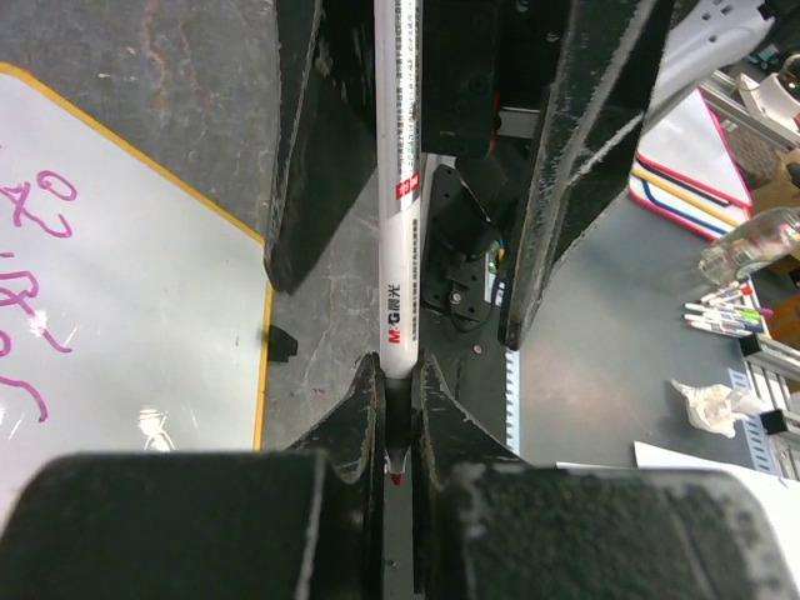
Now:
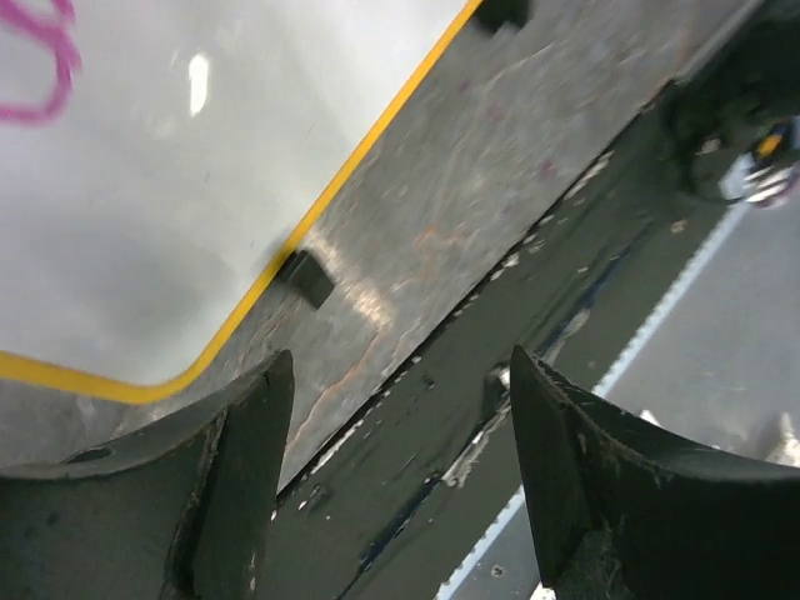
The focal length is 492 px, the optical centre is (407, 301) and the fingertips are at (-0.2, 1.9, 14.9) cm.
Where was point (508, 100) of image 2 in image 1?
[321, 378]
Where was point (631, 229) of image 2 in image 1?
[451, 372]
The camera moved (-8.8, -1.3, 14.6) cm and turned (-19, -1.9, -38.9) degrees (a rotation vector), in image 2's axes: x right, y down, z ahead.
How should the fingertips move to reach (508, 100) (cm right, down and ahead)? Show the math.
In image 1: (321, 378)
Lens distortion: small
With the camera's turn undone = (321, 378) rotated by (19, 1.9, 38.9) degrees = (360, 158)
Shift in x = 360 - 508 = -148 px
Pixels from centre = 360 - 407 = -47 px
Depth = (focal length × move right - pixels from centre × move ahead) / shift = (492 × (-8.8) - (-47) × 14.6) / (-148) = (-4329.6 - (-686.2)) / (-148) = -3643.4 / (-148) = 24.6 cm
Right of the camera = (x - centre x) × depth / focal length = (508 - 407) × 24.6 / 492 = 5.1 cm
Down from the camera = (y - centre y) × depth / focal length = (100 - 301) × 24.6 / 492 = -10.1 cm
From the fingertips = (right, down, depth) - fingertips = (5.1, -10.1, 24.6) - (-0.2, 1.9, 14.9) = (5.3, -12.0, 9.7) cm
Between the fingers? no
